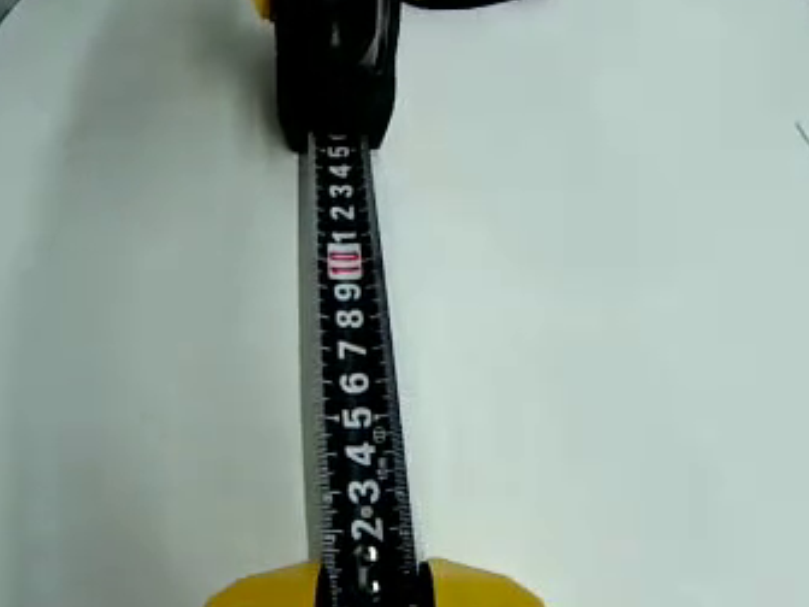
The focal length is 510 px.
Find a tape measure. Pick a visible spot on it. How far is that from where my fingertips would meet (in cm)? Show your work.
Where the fingertips would meet: pixel (397, 557), depth ≈ 12.5 cm
Tape measure: pixel (362, 470), depth ≈ 12.3 cm
Ahead = object depth − fingertip depth = 12.3 − 12.5 = -0.2 cm
Right of the fingertips ≈ -0.9 cm
Down from the fingertips ≈ -2.5 cm
Distance = √(ahead² + right² + down²) = √((-0.2)² + (-0.9)² + (-2.5)²) = 2.7 cm
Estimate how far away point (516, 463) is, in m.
0.144
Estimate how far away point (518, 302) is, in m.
0.168
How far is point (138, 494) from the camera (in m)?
0.129
